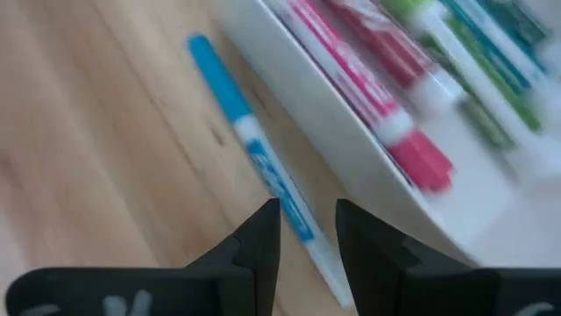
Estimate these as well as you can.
Give me the depth of point (49, 68).
(1) 207 mm
(2) 131 mm
2

Work out how far point (45, 53) is from the camera's viewpoint.
(1) 78 mm
(2) 133 mm
(3) 225 mm
(4) 381 mm
2

What's the z-distance of point (54, 43) from the camera?
(1) 19 mm
(2) 134 mm
(3) 36 mm
(4) 69 mm
2

How far away from the viewer does point (41, 94) sit?
(1) 128 mm
(2) 190 mm
(3) 87 mm
(4) 281 mm
1

Report the depth value at point (394, 66).
(1) 63 mm
(2) 130 mm
2

does the camera sit more than 340 mm from point (159, 25)
(1) No
(2) Yes
1

